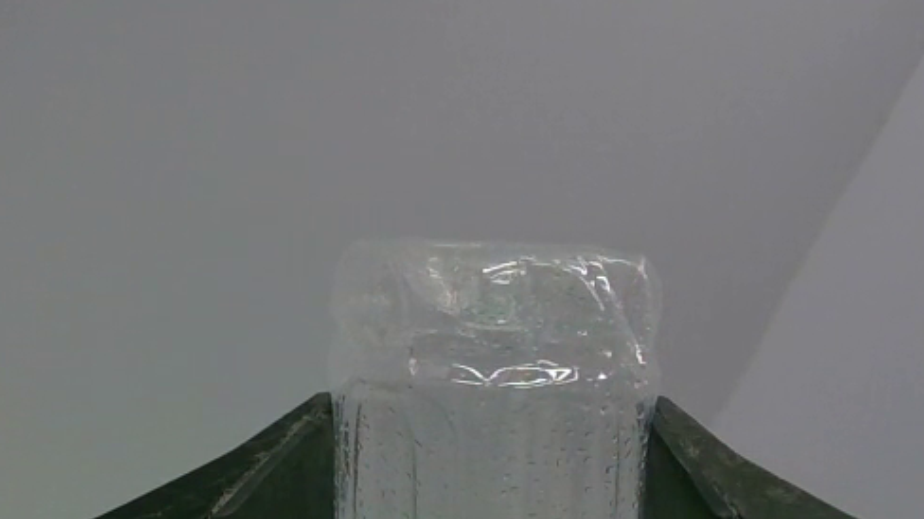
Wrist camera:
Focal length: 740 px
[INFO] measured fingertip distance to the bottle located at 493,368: 1.0 centimetres
